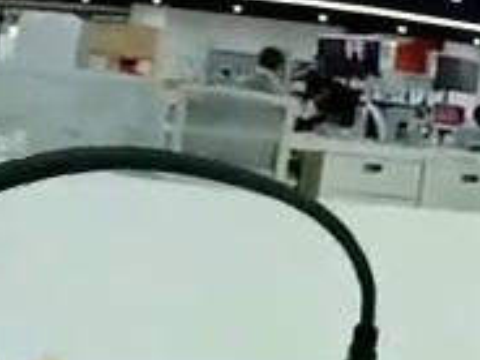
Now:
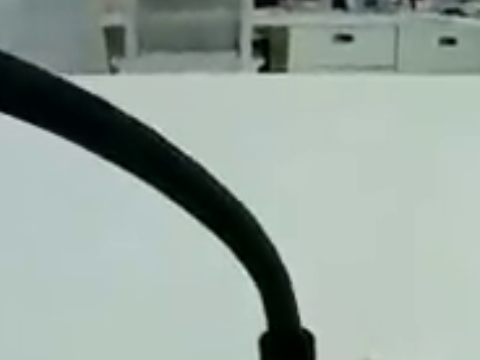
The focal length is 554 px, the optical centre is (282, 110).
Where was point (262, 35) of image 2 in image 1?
[296, 157]
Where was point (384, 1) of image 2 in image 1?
[415, 134]
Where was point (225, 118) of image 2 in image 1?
[284, 229]
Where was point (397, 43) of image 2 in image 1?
[423, 176]
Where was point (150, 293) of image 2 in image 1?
[258, 329]
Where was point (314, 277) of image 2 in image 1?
hidden
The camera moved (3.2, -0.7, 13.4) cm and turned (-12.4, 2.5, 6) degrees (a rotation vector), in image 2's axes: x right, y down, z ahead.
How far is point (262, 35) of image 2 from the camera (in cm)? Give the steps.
In image 1: (296, 157)
Lens distortion: small
With the camera's turn undone = (296, 157) rotated by (12.4, -2.5, -6) degrees = (270, 36)
Disparity in x = 270 - 262 = 8 px, too small to triangulate
Depth ≈ 224.6 cm
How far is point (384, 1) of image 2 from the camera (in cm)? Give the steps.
In image 1: (415, 134)
Lens distortion: small
With the camera's turn undone = (415, 134) rotated by (12.4, -2.5, -6) degrees = (387, 1)
Disparity in x = 387 - 384 = 3 px, too small to triangulate
Depth ≈ 295.8 cm
